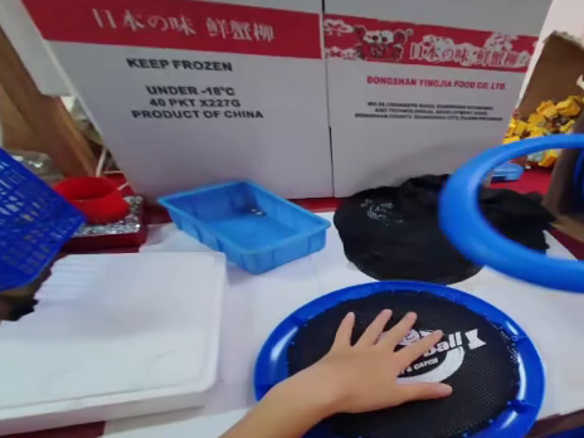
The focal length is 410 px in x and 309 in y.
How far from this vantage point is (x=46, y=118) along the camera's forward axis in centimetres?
67.4

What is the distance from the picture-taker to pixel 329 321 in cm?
45.2

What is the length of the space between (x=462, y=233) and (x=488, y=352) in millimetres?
181

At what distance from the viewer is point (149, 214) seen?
738mm

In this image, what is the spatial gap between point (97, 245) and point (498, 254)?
39.21 inches

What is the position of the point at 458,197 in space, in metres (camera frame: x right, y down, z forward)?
(0.164, -0.034, 0.402)

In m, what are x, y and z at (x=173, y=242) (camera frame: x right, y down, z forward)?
(-0.150, 0.046, 0.650)

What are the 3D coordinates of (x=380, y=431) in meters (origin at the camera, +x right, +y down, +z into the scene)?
(0.067, 0.241, 0.318)

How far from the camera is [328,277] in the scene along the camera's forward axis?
560 millimetres

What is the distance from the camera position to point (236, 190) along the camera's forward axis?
712 millimetres

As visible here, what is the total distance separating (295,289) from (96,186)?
0.325 m

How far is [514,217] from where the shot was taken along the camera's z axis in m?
0.583

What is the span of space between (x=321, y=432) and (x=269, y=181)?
504mm

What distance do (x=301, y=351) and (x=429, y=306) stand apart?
16.2 centimetres

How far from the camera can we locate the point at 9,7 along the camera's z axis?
567 millimetres

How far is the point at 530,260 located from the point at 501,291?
0.701 feet

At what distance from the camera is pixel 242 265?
57.6 centimetres

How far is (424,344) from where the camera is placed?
403 millimetres
